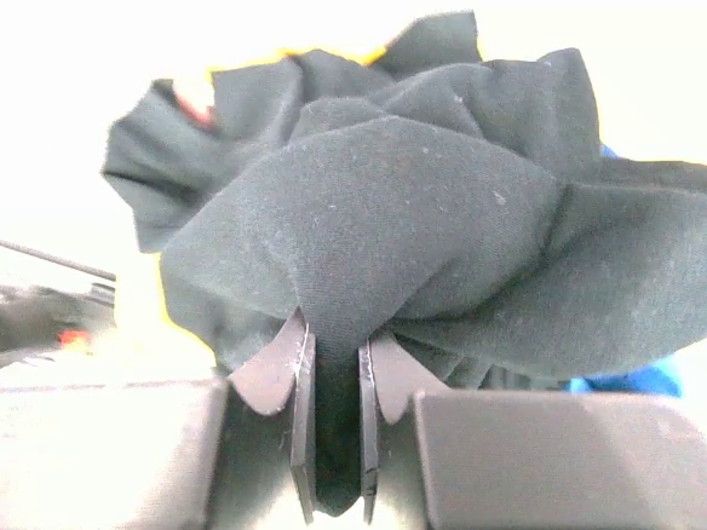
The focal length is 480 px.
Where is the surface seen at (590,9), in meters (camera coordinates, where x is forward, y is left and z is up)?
(0.298, -0.151, 0.163)

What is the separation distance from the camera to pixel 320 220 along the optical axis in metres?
0.118

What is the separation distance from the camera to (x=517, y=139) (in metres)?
0.190

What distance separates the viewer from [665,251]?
0.144 meters

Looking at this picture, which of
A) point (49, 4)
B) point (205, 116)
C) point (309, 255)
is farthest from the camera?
point (49, 4)

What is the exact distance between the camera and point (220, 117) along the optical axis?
29.7 cm

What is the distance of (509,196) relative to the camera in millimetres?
138

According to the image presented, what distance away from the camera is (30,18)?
0.421 m

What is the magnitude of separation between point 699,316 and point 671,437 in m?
0.144

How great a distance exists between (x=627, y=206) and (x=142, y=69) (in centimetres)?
39.5

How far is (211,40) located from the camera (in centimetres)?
37.6

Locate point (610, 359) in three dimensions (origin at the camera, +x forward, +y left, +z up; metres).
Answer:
(0.142, -0.077, -0.029)

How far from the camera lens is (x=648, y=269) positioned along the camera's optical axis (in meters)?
0.143

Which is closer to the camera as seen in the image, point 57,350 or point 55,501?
point 55,501

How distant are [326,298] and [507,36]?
0.928ft

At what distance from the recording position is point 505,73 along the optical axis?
20.9 centimetres

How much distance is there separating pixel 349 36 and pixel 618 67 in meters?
0.183

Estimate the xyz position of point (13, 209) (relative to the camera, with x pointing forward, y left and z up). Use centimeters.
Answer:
(47.4, 34.6, 5.6)

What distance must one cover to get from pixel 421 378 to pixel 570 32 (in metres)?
0.305

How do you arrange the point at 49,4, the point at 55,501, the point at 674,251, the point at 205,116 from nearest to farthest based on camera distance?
the point at 55,501 → the point at 674,251 → the point at 205,116 → the point at 49,4

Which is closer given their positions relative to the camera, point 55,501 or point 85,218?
point 55,501

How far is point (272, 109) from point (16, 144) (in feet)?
1.093

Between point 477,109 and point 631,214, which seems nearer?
point 631,214
